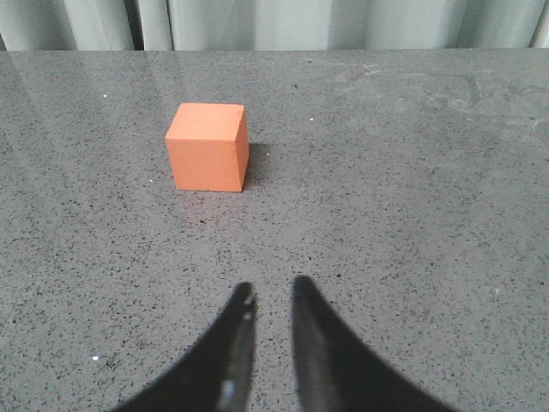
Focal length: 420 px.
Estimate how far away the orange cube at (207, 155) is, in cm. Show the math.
Real size ~ 8.0 cm
Endpoints: (207, 104), (207, 190)
Size in pixels = 190 - 104 = 86 px
Depth = focal length * real size / size in pixels = 420 * 8.0 / 86 = 39.1 cm
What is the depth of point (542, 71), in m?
0.560
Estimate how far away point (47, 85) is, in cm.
55.5
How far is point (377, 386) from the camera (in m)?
0.067
